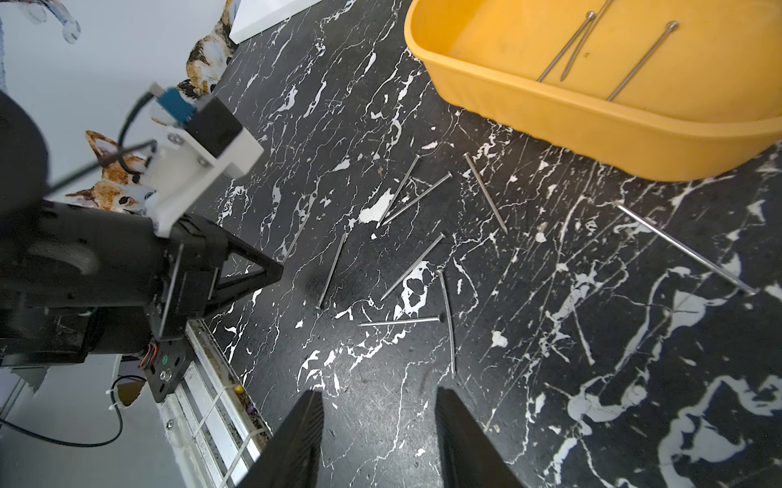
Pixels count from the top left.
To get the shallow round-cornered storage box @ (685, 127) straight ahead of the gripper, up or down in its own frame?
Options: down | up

up

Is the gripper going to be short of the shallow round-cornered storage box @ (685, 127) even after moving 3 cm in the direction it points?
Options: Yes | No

Yes

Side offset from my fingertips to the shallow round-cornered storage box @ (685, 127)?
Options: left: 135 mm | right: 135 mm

right: 135 mm

